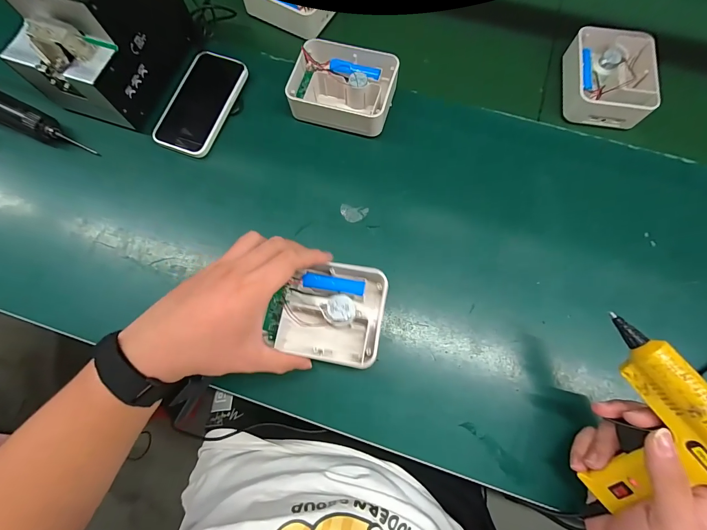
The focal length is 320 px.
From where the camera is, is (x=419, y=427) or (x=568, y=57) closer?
(x=419, y=427)

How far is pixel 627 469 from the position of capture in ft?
0.877

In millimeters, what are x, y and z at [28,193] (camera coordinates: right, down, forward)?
(-420, -93, 411)

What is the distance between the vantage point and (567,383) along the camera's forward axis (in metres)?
0.343

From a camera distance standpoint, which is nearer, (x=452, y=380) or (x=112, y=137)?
(x=452, y=380)

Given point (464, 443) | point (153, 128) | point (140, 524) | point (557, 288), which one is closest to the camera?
point (464, 443)

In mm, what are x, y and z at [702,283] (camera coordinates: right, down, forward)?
(402, 21, 367)

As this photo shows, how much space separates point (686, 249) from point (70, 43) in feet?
2.432

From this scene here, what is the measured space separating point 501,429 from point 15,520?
42.4 centimetres

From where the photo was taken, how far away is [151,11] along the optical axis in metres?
0.389

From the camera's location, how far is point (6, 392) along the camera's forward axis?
44.0 centimetres

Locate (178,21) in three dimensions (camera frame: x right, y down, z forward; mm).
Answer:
(-236, -329, 430)

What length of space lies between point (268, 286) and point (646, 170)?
48.5 centimetres

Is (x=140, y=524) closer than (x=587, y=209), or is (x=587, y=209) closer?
(x=587, y=209)

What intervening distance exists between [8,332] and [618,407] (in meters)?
0.708

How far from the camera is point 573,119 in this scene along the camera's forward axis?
0.439m

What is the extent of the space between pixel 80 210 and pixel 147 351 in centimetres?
28.3

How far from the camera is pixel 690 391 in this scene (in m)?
0.234

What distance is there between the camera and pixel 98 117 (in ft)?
1.353

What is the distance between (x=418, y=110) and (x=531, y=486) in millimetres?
452

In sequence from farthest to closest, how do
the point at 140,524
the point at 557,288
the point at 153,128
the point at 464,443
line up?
1. the point at 140,524
2. the point at 153,128
3. the point at 557,288
4. the point at 464,443

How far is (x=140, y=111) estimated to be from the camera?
416mm

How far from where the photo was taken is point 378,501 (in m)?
0.338
